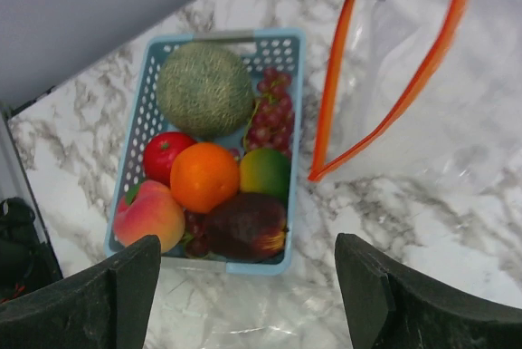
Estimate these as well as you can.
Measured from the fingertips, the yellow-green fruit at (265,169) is 249 mm away.
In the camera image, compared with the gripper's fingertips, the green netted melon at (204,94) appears higher.
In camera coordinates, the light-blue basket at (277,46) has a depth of 451 mm.
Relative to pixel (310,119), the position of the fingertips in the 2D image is lower.
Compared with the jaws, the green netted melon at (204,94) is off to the left.
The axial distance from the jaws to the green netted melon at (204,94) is 260 mm.
